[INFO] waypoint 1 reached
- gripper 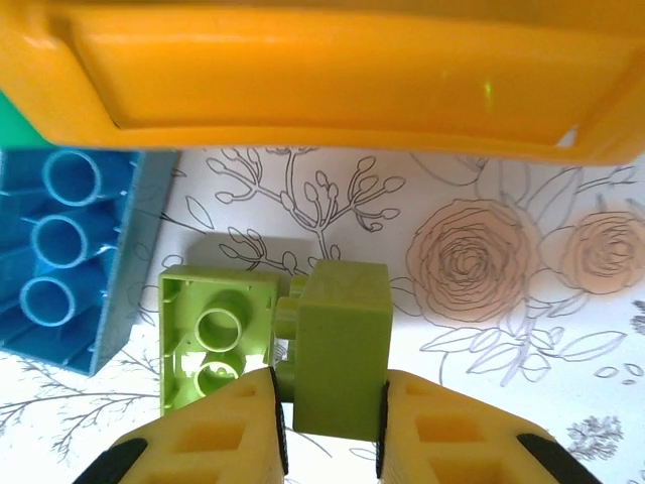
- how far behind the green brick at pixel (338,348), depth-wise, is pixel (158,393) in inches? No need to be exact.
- About 2 inches
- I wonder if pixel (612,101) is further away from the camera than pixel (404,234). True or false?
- False
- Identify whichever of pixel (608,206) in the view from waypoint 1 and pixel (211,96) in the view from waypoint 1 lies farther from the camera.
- Pixel (608,206) in the view from waypoint 1
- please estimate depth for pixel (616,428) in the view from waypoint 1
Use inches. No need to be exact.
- About 5 inches
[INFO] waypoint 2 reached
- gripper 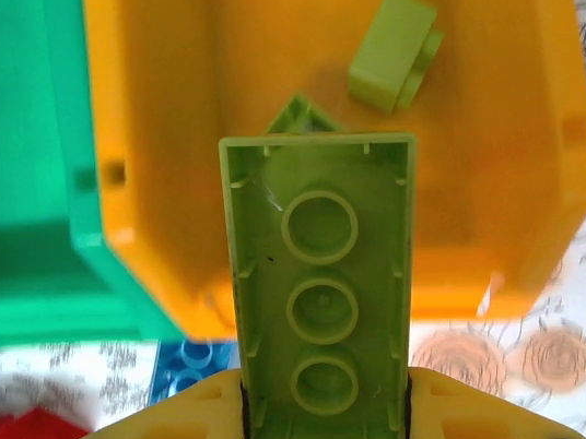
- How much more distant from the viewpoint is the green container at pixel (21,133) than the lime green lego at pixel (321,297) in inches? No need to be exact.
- About 5 inches
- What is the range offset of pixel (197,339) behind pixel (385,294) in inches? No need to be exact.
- About 3 inches
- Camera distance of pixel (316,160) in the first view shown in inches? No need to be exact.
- About 4 inches
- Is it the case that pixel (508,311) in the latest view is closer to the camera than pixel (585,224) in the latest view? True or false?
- True
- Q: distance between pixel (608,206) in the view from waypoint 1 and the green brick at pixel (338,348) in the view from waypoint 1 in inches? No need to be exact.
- About 4 inches
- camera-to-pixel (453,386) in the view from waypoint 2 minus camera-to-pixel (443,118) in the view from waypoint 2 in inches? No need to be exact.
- About -4 inches
